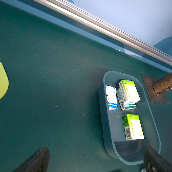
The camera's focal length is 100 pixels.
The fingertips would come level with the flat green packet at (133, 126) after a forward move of 15 cm.
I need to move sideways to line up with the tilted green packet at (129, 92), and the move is 10 cm to the right.
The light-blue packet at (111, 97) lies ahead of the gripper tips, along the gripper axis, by 20 cm.
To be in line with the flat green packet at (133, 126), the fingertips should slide 11 cm to the right.
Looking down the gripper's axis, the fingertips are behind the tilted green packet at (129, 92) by 21 cm.
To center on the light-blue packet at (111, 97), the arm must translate right.
